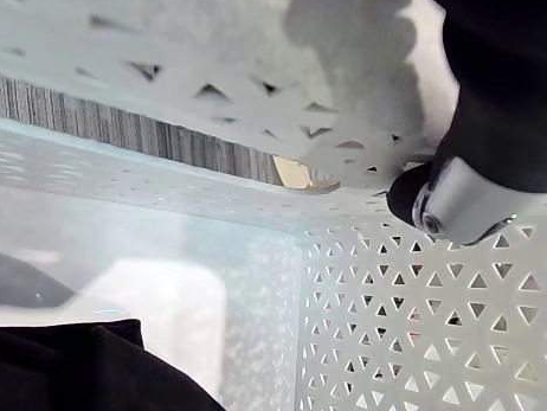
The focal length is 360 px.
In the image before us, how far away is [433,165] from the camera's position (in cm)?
7.9

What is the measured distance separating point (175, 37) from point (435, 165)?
5.7 centimetres

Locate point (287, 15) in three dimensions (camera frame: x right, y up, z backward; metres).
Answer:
(0.002, 0.029, -0.056)

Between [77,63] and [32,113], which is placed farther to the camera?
[32,113]

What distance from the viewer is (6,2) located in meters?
0.06

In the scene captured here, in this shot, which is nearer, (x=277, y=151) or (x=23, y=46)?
(x=23, y=46)

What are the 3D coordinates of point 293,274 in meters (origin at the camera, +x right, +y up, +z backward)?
(0.015, -0.052, -0.268)

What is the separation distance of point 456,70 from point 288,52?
27 mm

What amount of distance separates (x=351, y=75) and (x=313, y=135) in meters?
0.02

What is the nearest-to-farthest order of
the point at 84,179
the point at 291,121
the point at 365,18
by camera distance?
the point at 365,18, the point at 291,121, the point at 84,179

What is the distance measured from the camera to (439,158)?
0.244 feet

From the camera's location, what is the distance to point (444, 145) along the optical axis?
71mm

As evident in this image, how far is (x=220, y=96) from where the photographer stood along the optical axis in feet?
0.23

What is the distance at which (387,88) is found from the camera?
6.9 cm

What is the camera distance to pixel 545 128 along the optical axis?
0.167ft

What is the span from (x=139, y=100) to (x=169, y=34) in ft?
0.06

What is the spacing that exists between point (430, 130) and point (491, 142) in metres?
0.02

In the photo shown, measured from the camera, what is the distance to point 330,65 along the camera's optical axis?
64 mm

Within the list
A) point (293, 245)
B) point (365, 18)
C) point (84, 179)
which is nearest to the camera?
point (365, 18)

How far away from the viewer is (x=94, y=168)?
0.13 meters

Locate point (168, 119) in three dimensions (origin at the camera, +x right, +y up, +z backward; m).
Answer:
(-0.022, 0.018, -0.079)

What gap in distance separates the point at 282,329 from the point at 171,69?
0.755ft

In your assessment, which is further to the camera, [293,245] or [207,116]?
[293,245]
